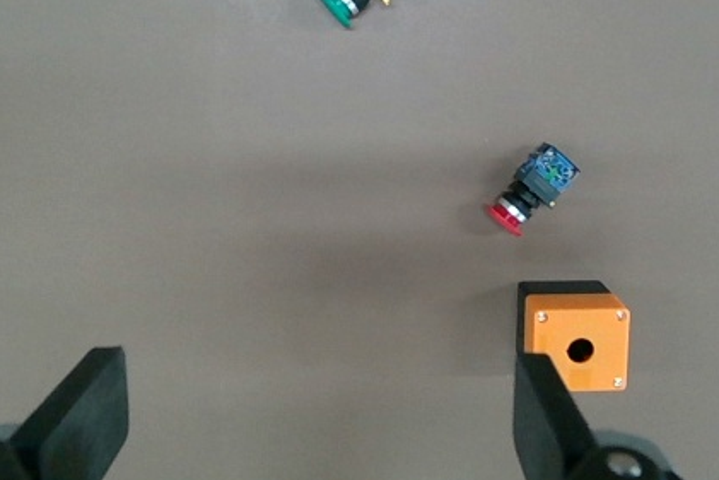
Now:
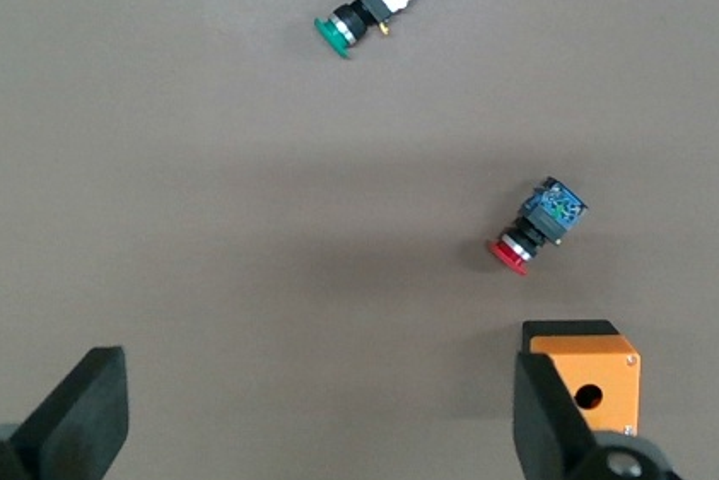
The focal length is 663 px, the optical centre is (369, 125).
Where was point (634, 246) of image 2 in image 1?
[625, 210]
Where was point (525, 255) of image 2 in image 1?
[520, 216]
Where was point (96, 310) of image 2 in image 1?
[110, 271]
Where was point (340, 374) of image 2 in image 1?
[343, 333]
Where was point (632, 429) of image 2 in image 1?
[622, 382]
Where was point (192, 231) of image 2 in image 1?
[201, 195]
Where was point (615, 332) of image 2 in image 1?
[606, 291]
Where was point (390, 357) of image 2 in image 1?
[391, 316]
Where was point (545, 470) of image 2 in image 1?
on the gripper
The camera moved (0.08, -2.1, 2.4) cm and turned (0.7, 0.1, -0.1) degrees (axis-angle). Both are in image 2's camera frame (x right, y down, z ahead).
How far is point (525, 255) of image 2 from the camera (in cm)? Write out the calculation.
Same point in image 1: (520, 216)
Lens distortion: small
Without the rotation = (520, 216) rotated by (-0.7, -0.1, 0.1) degrees = (519, 224)
Parallax in y = 224 − 255 = -31 px
Pixels from centre = 224 − 125 = 99 px
Depth = (focal length × move down − pixels from centre × move ahead) ÷ parallax = (663 × (-2.1) − 99 × 2.4) ÷ (-31) = (-1392.3 − 237.6) ÷ (-31) = -1629.9 ÷ (-31) = 52.6 cm
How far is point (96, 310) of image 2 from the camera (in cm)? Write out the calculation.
Same point in image 1: (110, 271)
Lens distortion: small
Without the rotation = (110, 271) rotated by (-0.7, -0.1, 0.1) degrees = (108, 279)
Parallax in y = 279 − 310 = -31 px
Pixels from centre = 279 − 125 = 154 px
Depth = (focal length × move down − pixels from centre × move ahead) ÷ parallax = (663 × (-2.1) − 154 × 2.4) ÷ (-31) = (-1392.3 − 369.6) ÷ (-31) = -1761.9 ÷ (-31) = 56.8 cm
